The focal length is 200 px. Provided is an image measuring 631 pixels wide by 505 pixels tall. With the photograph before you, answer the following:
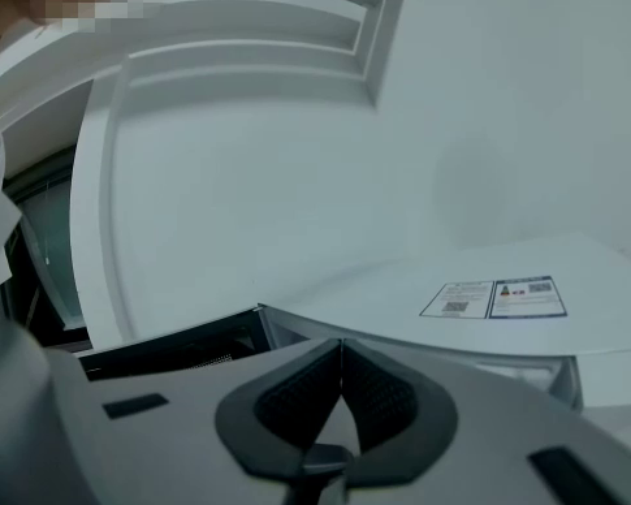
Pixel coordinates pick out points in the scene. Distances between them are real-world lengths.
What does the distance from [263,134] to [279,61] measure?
33.2cm

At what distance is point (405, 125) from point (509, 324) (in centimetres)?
64.0

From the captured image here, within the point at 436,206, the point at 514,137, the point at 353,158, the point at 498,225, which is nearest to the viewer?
the point at 514,137

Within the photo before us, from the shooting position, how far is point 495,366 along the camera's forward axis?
5.7 cm

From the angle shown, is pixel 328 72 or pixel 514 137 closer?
pixel 514 137

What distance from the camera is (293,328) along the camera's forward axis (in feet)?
0.716

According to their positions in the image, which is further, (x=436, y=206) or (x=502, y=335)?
(x=436, y=206)

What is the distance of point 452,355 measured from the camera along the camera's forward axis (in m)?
0.074

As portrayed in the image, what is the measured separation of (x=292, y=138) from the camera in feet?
1.674

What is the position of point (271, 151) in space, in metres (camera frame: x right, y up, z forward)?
(-0.124, 0.268, 0.492)

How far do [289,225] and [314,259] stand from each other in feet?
0.349

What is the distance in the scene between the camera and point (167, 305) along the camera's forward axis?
399 mm

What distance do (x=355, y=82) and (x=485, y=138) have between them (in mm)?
543

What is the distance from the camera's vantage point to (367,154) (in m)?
0.577

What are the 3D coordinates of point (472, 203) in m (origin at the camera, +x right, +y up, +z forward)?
(0.382, 0.117, 0.382)

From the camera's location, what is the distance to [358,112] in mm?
580

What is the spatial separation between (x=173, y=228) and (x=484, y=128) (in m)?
0.748

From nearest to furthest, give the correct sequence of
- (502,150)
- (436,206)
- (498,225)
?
(502,150), (498,225), (436,206)

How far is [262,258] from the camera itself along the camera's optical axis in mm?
470

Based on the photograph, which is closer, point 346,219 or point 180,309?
point 180,309

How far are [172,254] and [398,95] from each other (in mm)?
777

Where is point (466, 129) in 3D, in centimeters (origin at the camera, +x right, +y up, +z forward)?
(35.4, 29.5, 33.8)

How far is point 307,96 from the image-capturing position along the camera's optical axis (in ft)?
1.747
